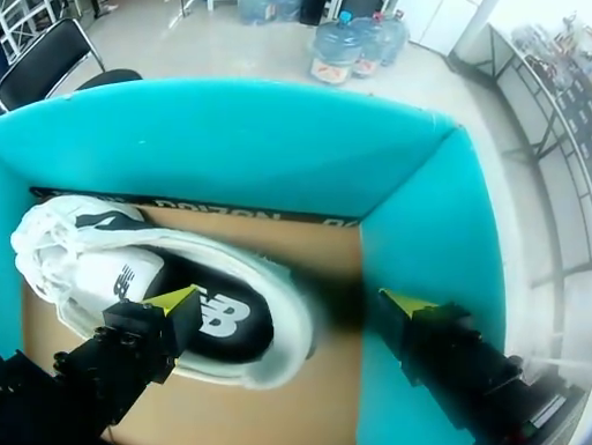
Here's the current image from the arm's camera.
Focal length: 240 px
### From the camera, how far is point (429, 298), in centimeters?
11.9 cm

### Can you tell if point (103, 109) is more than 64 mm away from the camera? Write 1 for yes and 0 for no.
1

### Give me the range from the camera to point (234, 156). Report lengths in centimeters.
12.7 cm

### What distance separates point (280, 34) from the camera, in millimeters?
1464 mm

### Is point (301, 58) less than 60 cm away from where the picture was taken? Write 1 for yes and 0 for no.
0

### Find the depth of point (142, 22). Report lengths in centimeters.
140.8 cm

